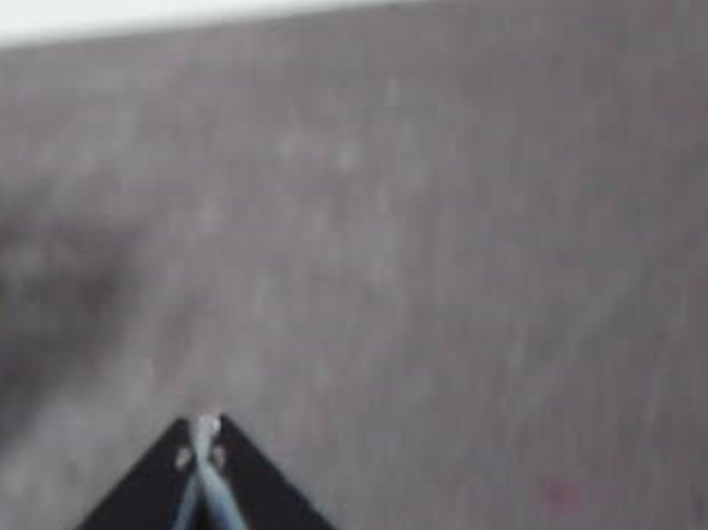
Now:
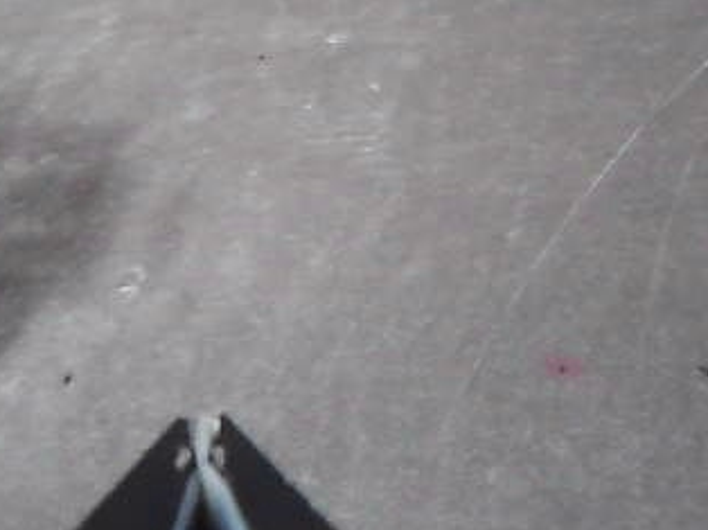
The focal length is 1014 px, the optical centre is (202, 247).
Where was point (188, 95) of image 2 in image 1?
[203, 203]
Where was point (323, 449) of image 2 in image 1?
out of view
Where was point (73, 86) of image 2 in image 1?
[91, 186]
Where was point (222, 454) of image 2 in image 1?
on the gripper
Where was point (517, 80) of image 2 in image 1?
[521, 210]
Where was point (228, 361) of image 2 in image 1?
hidden
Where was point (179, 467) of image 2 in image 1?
on the gripper
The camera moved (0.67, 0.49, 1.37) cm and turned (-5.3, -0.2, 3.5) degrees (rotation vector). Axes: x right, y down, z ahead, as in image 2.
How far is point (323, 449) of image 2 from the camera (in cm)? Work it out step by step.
In image 1: out of view, so can't triangulate
Depth ≈ 28.9 cm
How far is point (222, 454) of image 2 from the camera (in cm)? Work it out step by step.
In image 1: it moves with the camera, so can't triangulate
Depth ≈ 11.8 cm
